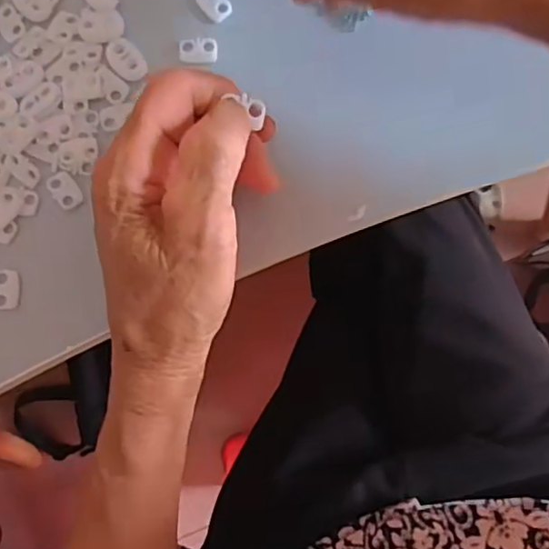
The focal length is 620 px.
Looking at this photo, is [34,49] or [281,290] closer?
[34,49]

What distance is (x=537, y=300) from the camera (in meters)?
0.70

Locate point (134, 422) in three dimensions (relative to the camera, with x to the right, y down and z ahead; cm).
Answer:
(-5.6, 5.9, 24.2)

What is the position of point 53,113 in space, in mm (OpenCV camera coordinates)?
(-105, -76, 295)

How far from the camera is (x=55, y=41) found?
0.30 metres

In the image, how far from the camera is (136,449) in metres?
0.24

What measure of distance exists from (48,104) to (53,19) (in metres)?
0.04

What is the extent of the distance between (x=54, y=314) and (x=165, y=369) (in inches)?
3.14

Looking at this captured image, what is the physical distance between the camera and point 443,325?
1.424 ft

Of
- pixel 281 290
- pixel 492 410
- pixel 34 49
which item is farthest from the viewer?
pixel 281 290

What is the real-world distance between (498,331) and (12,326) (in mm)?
315

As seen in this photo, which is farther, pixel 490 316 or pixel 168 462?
pixel 490 316

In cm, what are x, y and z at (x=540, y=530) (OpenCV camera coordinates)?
(13.7, 13.2, 31.8)

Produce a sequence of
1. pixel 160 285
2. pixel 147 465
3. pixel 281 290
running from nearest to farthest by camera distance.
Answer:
pixel 160 285, pixel 147 465, pixel 281 290

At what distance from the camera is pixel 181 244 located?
21.8cm

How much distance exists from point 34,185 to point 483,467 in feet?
1.01

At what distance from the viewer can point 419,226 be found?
0.45 meters

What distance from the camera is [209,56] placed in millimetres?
302

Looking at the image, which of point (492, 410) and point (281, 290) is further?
point (281, 290)

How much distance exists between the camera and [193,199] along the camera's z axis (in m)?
0.22

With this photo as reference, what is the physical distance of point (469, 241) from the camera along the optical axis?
467 millimetres

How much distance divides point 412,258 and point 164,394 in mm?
257

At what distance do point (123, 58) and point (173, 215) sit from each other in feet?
0.40
